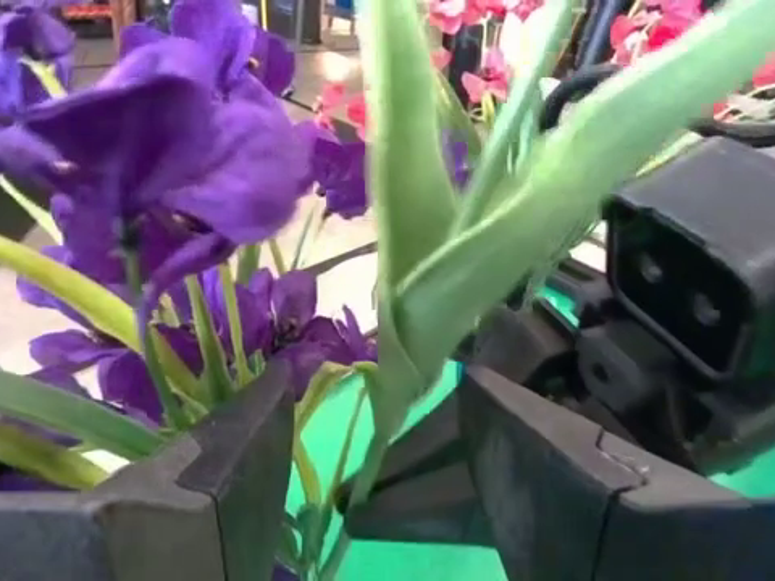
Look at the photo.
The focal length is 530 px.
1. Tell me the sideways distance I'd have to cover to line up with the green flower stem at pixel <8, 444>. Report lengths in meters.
That's 0.081 m left.
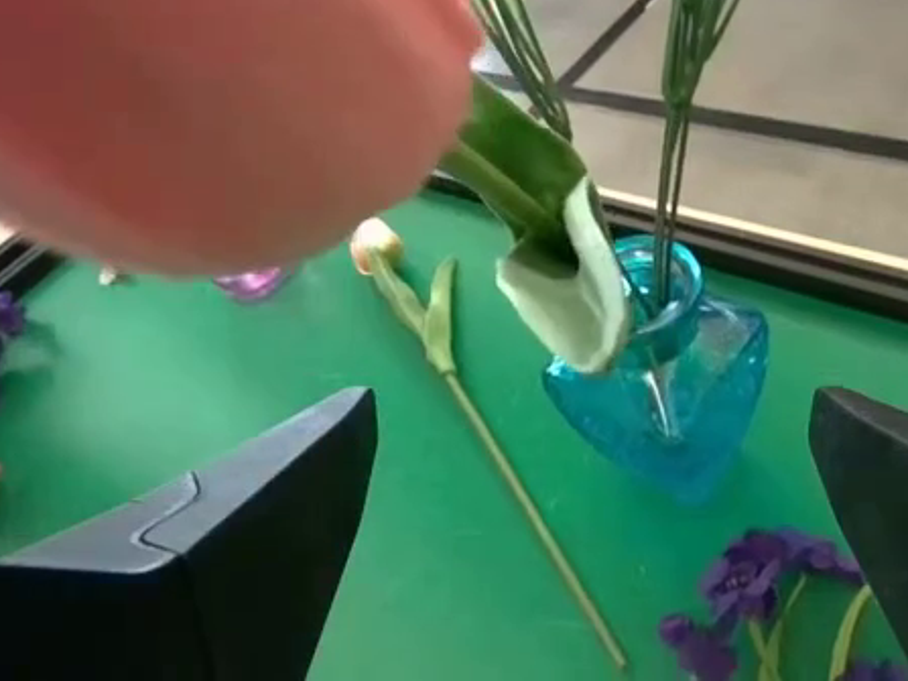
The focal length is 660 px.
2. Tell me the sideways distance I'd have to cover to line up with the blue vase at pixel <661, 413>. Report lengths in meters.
That's 0.029 m right.
